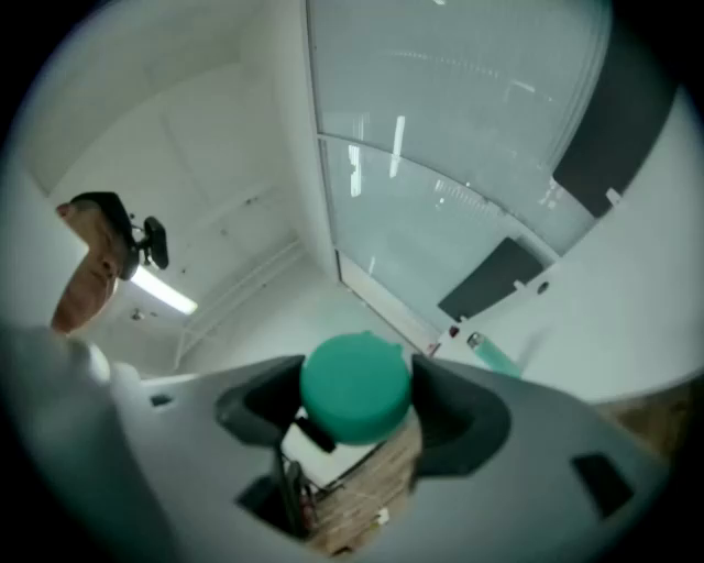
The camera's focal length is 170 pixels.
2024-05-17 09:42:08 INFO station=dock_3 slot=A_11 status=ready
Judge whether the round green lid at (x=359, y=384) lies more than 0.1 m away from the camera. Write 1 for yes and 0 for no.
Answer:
0
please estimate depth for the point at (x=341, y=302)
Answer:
Approximately 2.74 m.
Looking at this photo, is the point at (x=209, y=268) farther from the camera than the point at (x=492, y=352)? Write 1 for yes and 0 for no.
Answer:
1
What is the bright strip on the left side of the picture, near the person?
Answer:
A ceiling light
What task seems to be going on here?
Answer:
A gripper seems to be picking up or moving a round teal object.
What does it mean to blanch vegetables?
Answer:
Boil briefly, then cool in ice water
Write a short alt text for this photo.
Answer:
A fisheye view from a gripper in a white room with glass panels, with a round teal object between its jaws.
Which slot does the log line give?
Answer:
The log line gives slot A_11.
